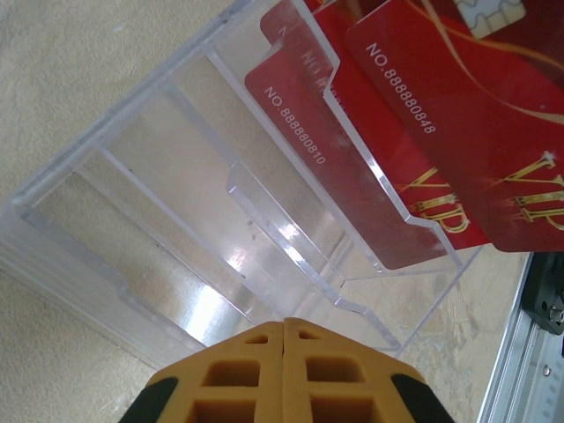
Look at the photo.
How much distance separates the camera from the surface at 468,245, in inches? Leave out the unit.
4.1
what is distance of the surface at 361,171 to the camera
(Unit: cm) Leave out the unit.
10.1
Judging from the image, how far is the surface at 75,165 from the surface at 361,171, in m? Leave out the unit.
0.085
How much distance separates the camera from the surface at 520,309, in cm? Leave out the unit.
26.9
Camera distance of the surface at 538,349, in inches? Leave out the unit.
11.4
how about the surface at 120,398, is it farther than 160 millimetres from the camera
no
